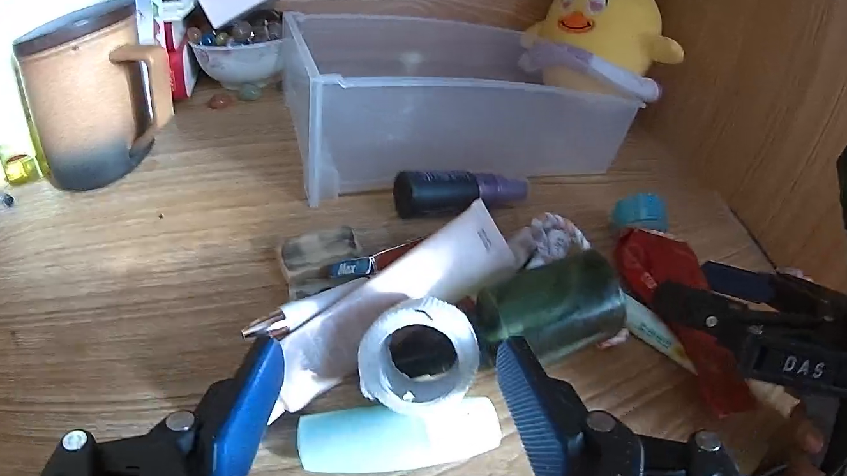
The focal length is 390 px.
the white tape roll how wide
about 3.9 cm
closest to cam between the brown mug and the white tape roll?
the white tape roll
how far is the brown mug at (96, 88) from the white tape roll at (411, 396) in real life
about 22.7 cm
